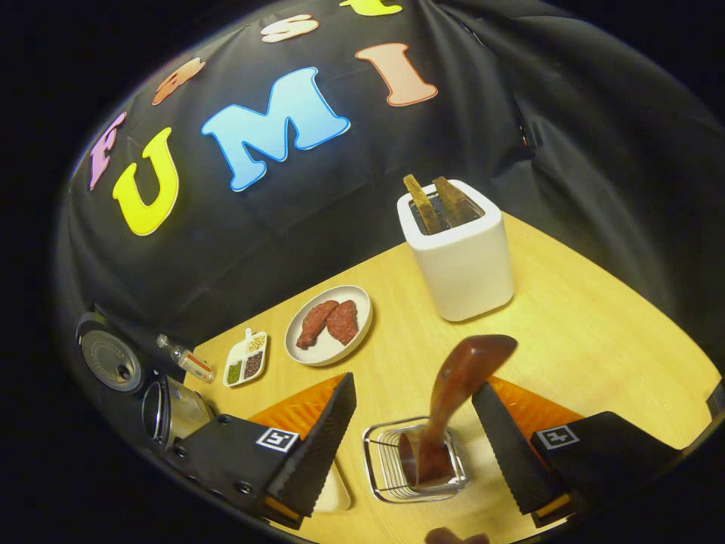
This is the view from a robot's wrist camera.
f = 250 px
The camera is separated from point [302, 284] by 71.7cm.
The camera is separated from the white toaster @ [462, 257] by 25.8cm.
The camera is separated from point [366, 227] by 67.6cm.
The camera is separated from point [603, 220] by 40.4cm.
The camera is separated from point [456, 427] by 20.8cm.
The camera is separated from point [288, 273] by 69.4cm.
